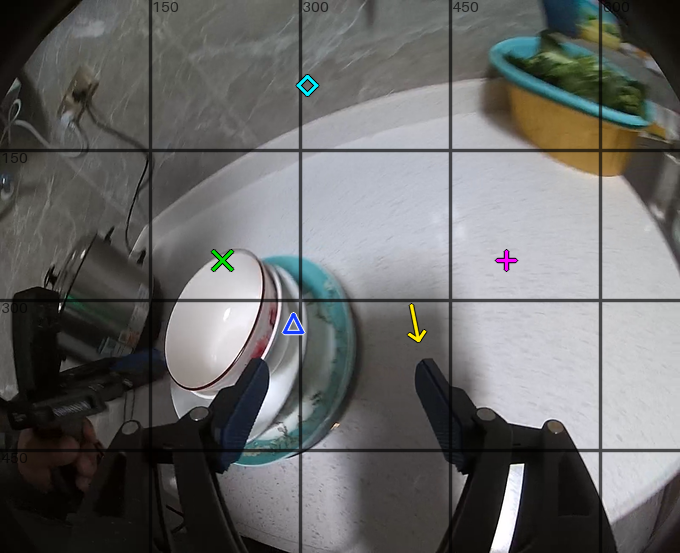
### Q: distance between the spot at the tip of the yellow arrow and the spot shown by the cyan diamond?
approx 39.9 centimeters

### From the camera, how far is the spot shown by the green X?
The depth is 21.0 centimeters.

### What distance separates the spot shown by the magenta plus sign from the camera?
19.8 centimeters from the camera.

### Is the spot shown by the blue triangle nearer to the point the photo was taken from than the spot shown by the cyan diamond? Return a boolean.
true

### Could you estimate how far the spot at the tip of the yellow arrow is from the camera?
That's 20.7 centimeters.

